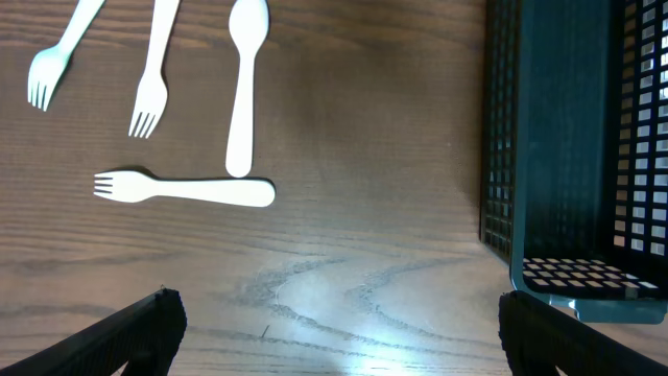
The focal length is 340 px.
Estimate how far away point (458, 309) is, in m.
0.30
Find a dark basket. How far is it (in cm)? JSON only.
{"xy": [574, 205], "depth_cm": 29.1}
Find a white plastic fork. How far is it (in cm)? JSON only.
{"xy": [151, 90], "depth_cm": 29.3}
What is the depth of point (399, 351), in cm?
29.9
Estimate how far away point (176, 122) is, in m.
0.29
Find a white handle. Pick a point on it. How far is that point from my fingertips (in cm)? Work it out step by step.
Where the fingertips would meet: at (332, 308), depth ≈ 9.5 cm
White handle: at (235, 192), depth ≈ 29.5 cm
Forward = object depth − fingertip depth = 29.5 − 9.5 = 20.0 cm
Right of the fingertips ≈ -8.7 cm
Down from the fingertips ≈ -3.0 cm
Distance = √(forward² + right² + down²) = √(20.0² + (-8.7)² + (-3.0)²) = 22.0 cm
